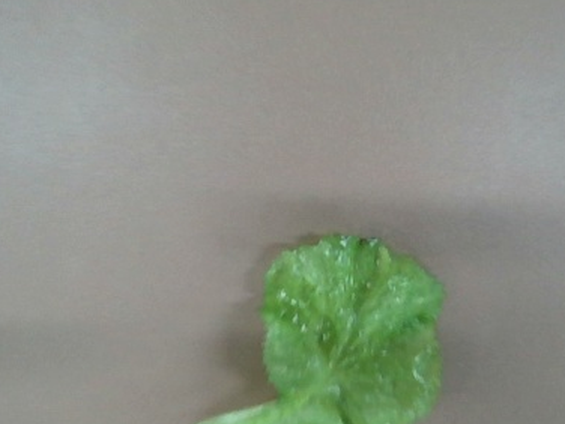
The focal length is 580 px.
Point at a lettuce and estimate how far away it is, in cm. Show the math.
Pixel: (353, 352)
Endpoints: (265, 332), (426, 413)
Apparent span = √((426 - 265)² + (413 - 332)²) = 180 px
True span ≈ 11.0 cm
Depth = focal length × true span / apparent span = 580 × 11.0 / 180 = 35.4 cm
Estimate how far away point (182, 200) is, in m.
0.321
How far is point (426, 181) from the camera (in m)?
0.342
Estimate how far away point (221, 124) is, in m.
0.317
